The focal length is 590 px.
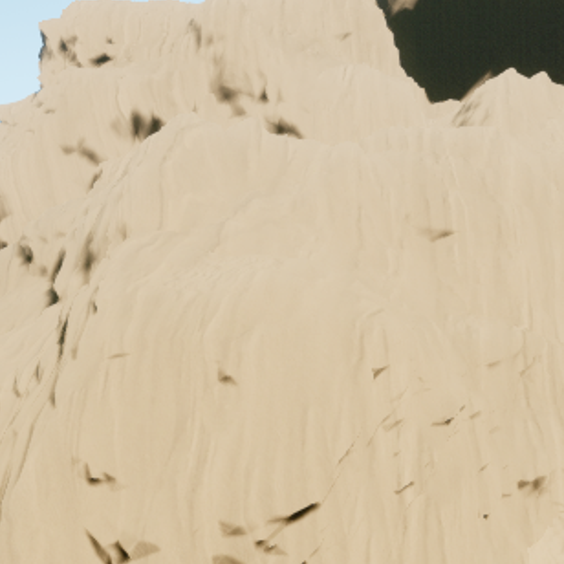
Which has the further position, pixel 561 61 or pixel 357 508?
pixel 561 61

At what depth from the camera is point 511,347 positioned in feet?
73.0

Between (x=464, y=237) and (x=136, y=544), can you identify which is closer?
(x=136, y=544)

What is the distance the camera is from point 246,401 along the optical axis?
14069mm

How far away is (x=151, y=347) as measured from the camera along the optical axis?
583 inches

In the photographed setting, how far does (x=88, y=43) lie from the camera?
1974 inches

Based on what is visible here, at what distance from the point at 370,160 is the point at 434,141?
20.8 ft

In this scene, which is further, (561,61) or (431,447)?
(561,61)

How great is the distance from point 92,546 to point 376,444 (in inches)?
316

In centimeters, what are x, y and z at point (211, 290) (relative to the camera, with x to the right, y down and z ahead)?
(-197, 29, 1609)

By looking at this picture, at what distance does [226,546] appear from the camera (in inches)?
497

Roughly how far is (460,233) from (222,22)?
2471cm

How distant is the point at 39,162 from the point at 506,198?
2852cm

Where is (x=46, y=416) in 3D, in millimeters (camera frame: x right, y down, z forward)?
(-6000, 3433, 14161)

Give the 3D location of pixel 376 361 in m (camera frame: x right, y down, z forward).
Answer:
(2.52, 2.24, 16.04)

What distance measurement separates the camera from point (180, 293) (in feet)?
53.0

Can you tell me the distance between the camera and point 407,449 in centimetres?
1688

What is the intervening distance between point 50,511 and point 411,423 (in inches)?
411

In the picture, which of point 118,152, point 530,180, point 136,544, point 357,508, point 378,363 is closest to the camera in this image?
point 136,544

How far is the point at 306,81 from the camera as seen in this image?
40613 mm

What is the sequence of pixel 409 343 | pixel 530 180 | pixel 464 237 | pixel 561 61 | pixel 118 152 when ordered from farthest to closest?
pixel 561 61
pixel 118 152
pixel 530 180
pixel 464 237
pixel 409 343

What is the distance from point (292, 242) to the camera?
72.9 feet

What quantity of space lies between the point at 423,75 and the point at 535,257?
113ft
